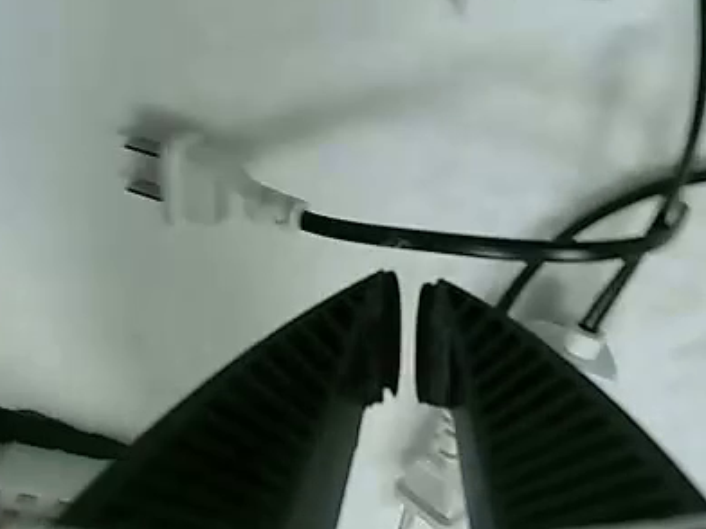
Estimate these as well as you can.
Operator: So how far away from us is the surface at (452, 2) in this picture in cm?
Robot: 19.9 centimeters
Operator: Let me know the depth of the surface at (69, 403). Measure in cm.
Robot: 26.5 centimeters
Operator: How far away from the viewer does the surface at (188, 330) sit in cm?
Robot: 25.0 centimeters
Operator: What's the depth of the surface at (332, 182) in this frame in cm?
Robot: 22.5 centimeters
Operator: How far into the scene is the surface at (236, 301), counting from the camera in cm?
Robot: 24.4 centimeters
Operator: What's the distance from my viewpoint to the surface at (398, 189) in cm?
Robot: 22.4 centimeters
Operator: The surface at (566, 344) is less than 10 centimeters from camera, true? Return a boolean.
Robot: false
Operator: What is the Euclidean distance between the surface at (452, 2) and the surface at (236, 301) in cm?
Robot: 10.6 centimeters
